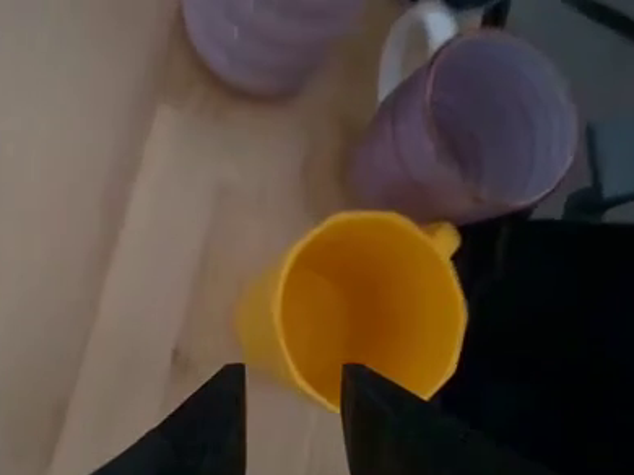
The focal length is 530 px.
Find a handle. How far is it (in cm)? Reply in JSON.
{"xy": [441, 30], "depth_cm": 25.9}
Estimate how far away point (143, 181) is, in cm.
29.7
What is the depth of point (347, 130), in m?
0.338
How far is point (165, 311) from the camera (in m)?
0.298
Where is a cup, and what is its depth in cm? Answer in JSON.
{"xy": [446, 171], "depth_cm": 23.7}
